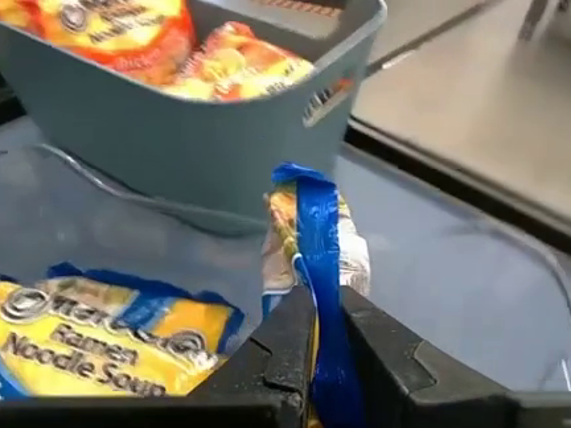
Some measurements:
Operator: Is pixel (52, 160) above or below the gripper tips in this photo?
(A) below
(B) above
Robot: B
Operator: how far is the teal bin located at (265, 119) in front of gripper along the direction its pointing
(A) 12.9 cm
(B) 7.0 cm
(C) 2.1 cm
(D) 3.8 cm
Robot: A
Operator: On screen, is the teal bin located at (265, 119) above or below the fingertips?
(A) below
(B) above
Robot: B
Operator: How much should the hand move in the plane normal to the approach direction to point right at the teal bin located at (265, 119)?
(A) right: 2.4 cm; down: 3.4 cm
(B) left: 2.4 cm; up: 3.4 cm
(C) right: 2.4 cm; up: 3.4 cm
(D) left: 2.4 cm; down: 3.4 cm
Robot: B
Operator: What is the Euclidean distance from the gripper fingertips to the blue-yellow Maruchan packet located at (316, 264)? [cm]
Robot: 1.2 cm
